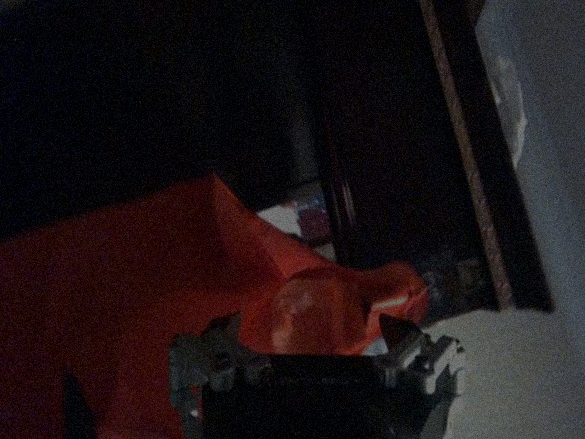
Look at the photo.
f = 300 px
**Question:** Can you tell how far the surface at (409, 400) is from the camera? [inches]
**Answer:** Roughly 4.9 in from the viewpoint.

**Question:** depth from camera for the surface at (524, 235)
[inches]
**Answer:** Somewhere near 14.4 in.

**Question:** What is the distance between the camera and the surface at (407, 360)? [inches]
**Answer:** 5.5 in or so.

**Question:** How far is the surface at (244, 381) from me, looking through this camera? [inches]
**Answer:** The camera is 5.0 in from the surface at (244, 381).

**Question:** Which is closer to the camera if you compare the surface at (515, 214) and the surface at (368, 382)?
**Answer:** Should be the surface at (368, 382).

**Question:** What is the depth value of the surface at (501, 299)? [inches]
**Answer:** The depth is 14.3 in.

